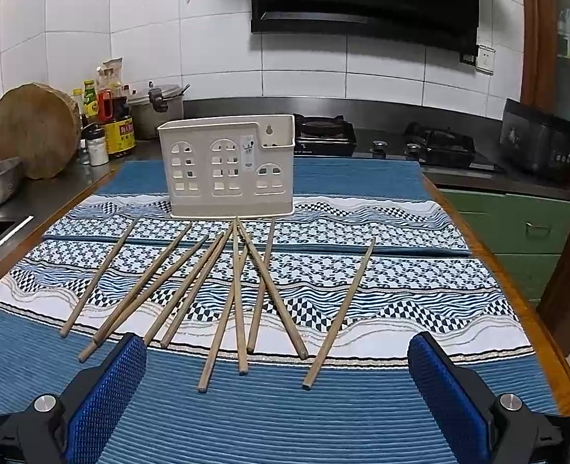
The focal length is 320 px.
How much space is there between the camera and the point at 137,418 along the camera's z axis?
201 millimetres

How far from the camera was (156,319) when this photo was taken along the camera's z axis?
0.294 meters

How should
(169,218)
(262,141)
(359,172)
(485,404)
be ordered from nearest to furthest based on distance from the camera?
(485,404), (262,141), (169,218), (359,172)

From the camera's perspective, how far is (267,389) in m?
0.235

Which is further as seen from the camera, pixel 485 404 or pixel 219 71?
pixel 219 71

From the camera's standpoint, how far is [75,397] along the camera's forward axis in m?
0.063

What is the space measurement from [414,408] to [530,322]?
0.196 metres

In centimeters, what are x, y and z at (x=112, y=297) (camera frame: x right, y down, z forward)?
(-19.6, 7.3, 32.5)

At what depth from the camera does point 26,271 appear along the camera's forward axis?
35.8 centimetres

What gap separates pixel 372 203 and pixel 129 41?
1228 mm

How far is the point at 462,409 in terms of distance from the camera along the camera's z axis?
0.065 metres

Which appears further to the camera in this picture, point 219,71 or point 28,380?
point 219,71

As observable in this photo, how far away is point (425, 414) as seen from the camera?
0.206 m

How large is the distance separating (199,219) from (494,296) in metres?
0.421

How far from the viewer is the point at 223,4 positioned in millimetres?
1019

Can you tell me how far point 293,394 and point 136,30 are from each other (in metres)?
1.421

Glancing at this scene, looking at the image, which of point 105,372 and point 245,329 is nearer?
point 105,372

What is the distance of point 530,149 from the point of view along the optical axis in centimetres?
83.9

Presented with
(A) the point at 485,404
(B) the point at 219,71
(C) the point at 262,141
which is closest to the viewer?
(A) the point at 485,404

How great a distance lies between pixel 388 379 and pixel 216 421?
14.2cm

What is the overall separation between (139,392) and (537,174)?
1.226 meters

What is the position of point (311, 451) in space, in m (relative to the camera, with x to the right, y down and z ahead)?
(0.020, 0.151, 0.187)

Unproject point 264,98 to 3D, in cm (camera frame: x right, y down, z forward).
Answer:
(-7.6, -52.3, 119.3)
